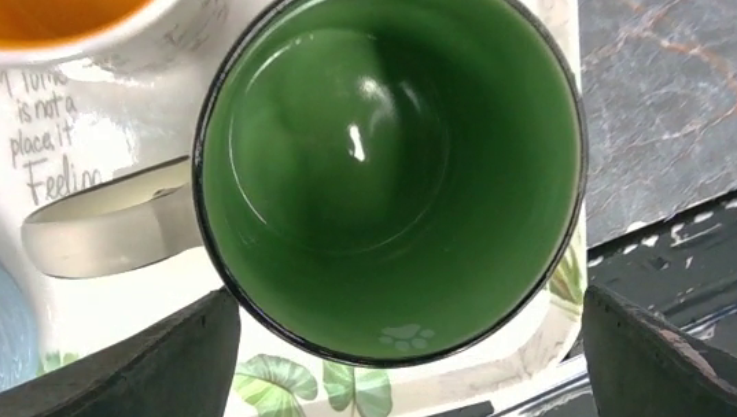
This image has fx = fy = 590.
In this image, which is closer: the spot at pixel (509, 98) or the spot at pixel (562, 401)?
the spot at pixel (509, 98)
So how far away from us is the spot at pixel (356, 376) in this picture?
10.9 in
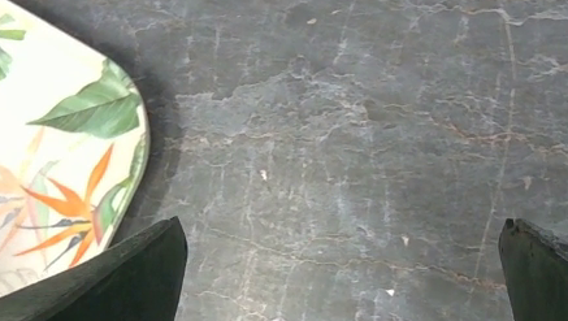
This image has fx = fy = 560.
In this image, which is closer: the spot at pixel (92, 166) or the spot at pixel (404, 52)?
the spot at pixel (404, 52)
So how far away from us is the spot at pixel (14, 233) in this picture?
12.2 in
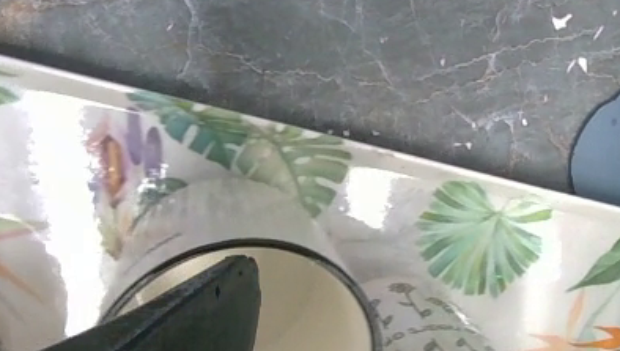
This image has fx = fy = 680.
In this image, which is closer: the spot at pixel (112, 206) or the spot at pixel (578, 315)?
the spot at pixel (112, 206)
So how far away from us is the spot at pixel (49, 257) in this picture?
11.8 in
